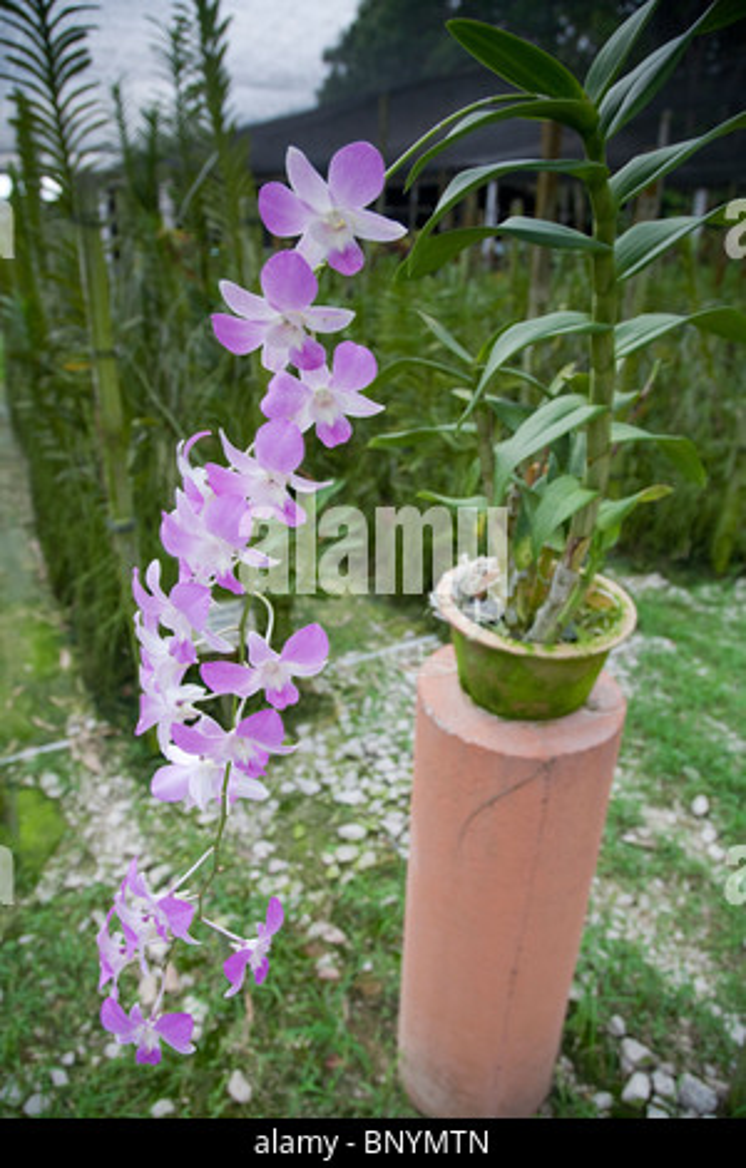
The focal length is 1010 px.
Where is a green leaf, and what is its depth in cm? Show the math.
Location: (513, 110)
Edges: (414, 165), (588, 103)
Size in the image = √((588 − 414)² + (165 − 103)²) = 185 px
Real size ≈ 12.7 cm
Distance from the camera = focal length × real size / size in the image = 1010 × 12.7 / 185 = 69.3 cm
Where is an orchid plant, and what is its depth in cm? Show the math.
Location: (217, 567)
Edges: (142, 1059), (344, 150)
Size in the image = √((344 − 142)² + (1059 − 150)²) = 931 px
Real size ≈ 58.4 cm
Distance from the camera = focal length × real size / size in the image = 1010 × 58.4 / 931 = 63.4 cm
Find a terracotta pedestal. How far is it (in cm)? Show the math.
Location: (498, 890)
Edges: (468, 1114), (523, 721)
Size in the image = √((523 − 468)² + (1114 − 721)²) = 397 px
Real size ≈ 42.3 cm
Distance from the camera = focal length × real size / size in the image = 1010 × 42.3 / 397 = 107.6 cm
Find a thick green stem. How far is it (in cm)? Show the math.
Location: (603, 423)
Edges: (548, 642), (603, 145)
Size in the image = √((603 − 548)² + (642 − 145)²) = 500 px
Real size ≈ 45.5 cm
Distance from the camera = focal length × real size / size in the image = 1010 × 45.5 / 500 = 91.9 cm
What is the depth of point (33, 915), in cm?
154.4
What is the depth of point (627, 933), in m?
1.524
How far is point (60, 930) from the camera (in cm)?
151.3
